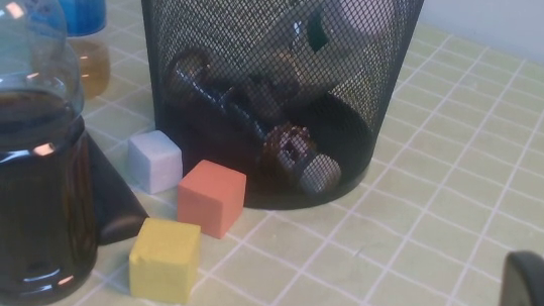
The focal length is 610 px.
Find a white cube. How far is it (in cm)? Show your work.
Location: (153, 154)
Opposite edges: (148, 132), (161, 190)
Apparent size = √((161 - 148)² + (190 - 132)²) = 59 px
Actual size ≈ 4.6 cm
Depth = focal length × actual size / apparent size = 610 × 4.6 / 59 = 47.6 cm
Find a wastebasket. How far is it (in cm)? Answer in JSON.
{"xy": [279, 31], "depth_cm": 40.0}
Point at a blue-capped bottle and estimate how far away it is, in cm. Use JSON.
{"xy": [47, 224], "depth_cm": 34.1}
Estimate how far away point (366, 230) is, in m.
0.475
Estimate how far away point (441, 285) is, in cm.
44.0
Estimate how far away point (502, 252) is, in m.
0.479
